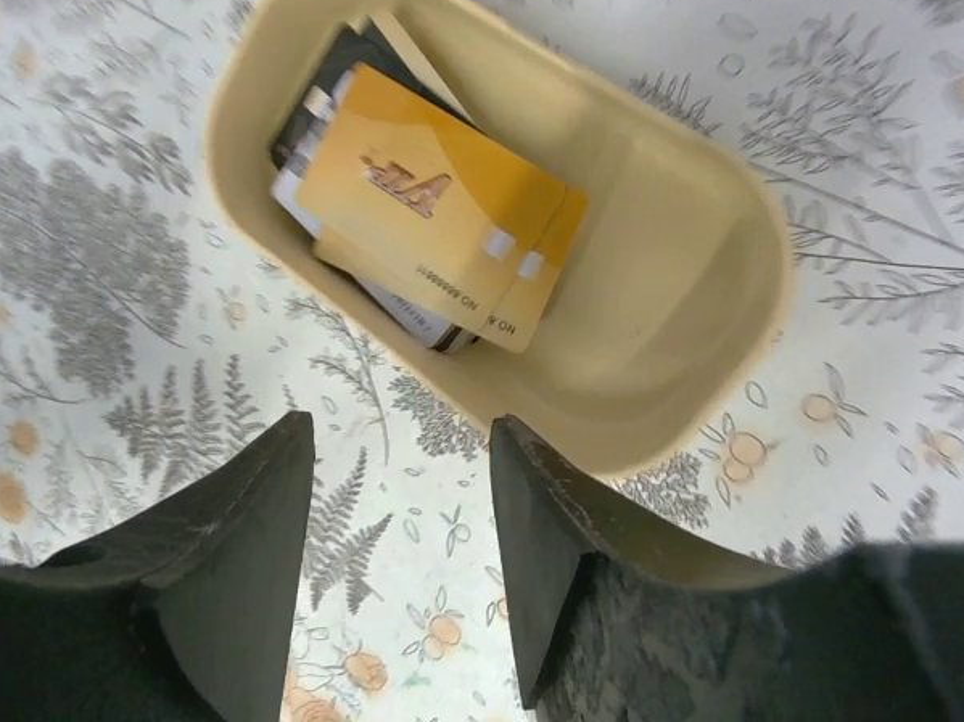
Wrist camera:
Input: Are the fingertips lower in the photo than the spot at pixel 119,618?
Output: no
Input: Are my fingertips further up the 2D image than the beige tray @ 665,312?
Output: no
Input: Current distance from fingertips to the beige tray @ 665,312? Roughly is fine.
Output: 11 cm
